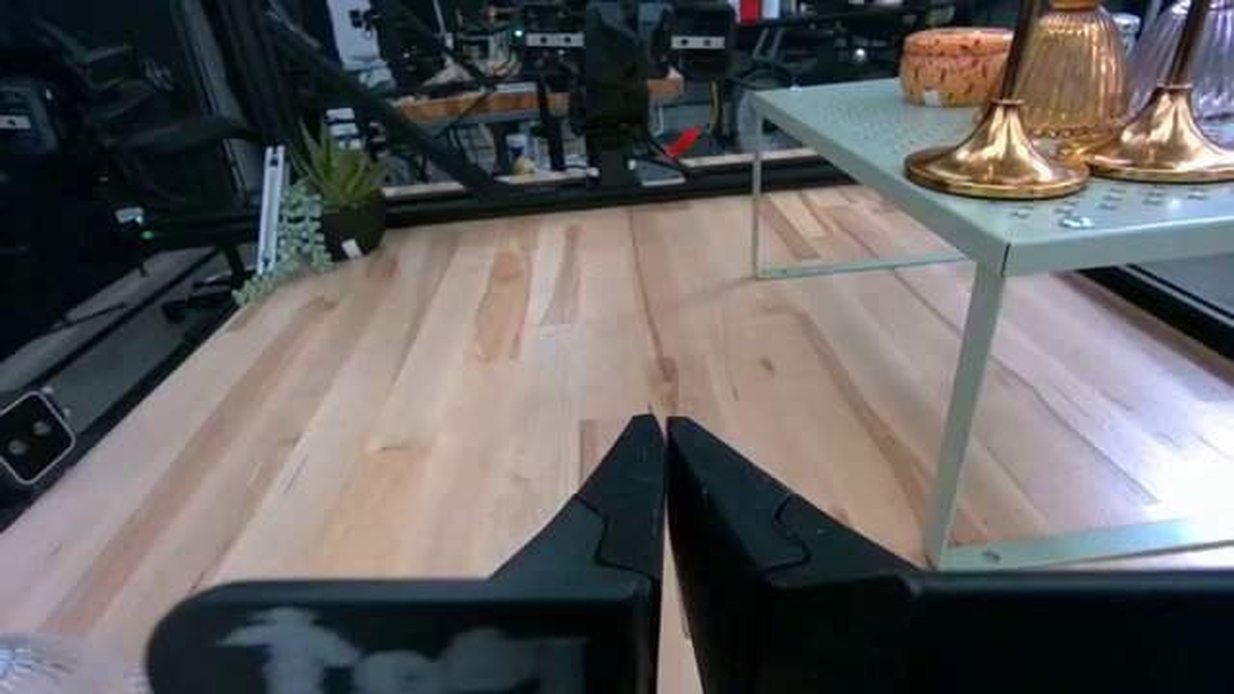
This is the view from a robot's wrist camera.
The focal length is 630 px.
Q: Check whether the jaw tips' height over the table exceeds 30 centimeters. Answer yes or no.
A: no
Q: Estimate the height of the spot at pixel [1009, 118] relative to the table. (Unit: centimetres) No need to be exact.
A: 17 centimeters
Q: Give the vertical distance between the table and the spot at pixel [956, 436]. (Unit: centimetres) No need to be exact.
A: 7 centimeters
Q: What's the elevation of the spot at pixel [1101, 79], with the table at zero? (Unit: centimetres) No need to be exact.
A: 18 centimeters
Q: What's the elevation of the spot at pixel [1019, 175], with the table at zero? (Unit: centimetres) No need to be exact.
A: 16 centimeters
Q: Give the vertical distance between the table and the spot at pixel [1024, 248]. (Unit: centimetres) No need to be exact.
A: 15 centimeters
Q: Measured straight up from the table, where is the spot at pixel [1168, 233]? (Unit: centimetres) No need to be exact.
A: 15 centimeters
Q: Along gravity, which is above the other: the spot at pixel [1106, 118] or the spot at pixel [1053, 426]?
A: the spot at pixel [1106, 118]
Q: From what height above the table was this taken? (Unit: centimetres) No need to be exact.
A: 23 centimeters
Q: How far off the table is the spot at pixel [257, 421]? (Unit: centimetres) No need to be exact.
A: 0 centimeters
